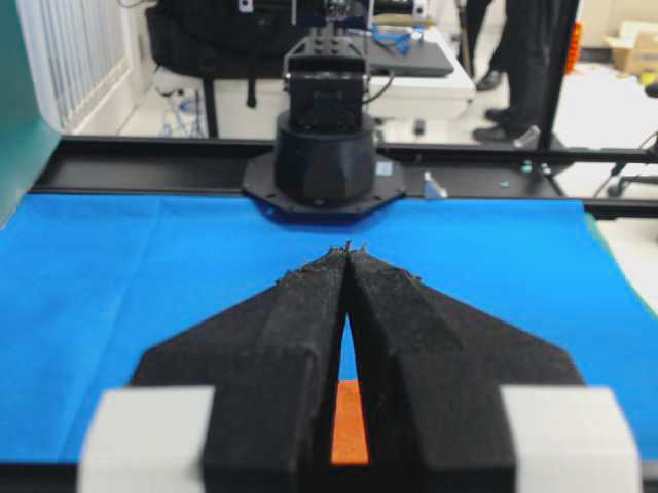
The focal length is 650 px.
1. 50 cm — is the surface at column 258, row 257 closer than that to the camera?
No.
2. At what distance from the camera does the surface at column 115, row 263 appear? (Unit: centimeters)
66.3 cm.
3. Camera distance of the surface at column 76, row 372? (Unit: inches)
20.6 in.
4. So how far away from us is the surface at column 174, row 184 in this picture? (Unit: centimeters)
82.2 cm.
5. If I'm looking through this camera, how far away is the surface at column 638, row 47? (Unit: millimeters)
3969 mm.
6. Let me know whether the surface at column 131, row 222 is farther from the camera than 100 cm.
No.
